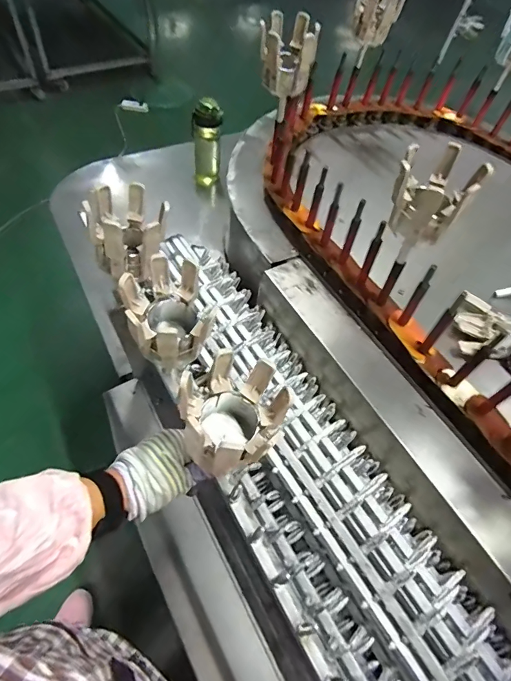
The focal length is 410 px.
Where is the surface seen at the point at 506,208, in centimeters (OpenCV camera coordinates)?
(66.5, -35.0, 107.5)

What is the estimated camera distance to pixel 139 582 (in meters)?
1.118

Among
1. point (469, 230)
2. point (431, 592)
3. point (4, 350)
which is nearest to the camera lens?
point (431, 592)

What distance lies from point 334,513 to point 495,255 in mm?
926

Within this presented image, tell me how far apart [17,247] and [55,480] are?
1.907 metres

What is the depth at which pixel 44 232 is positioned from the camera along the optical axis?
1986 mm

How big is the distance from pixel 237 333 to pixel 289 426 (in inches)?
7.37

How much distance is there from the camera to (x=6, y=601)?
0.335 m

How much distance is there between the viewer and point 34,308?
6.721ft

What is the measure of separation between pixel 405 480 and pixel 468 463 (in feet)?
0.608

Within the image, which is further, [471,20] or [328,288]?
[471,20]

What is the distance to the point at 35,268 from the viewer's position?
200.6 centimetres

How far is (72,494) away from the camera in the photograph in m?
0.370

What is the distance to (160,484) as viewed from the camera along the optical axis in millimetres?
424

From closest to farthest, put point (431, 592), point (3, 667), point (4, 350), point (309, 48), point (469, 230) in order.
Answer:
point (3, 667)
point (431, 592)
point (309, 48)
point (469, 230)
point (4, 350)

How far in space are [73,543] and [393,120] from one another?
121.1 cm

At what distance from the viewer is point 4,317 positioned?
1988mm

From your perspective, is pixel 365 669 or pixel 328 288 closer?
pixel 365 669

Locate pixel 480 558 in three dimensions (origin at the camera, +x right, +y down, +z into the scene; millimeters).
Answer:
(313, 303, 567)

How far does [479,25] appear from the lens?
7.047 ft

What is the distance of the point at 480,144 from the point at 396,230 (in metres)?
0.796

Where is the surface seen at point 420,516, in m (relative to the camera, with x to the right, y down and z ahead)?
(0.246, 0.262, 0.607)
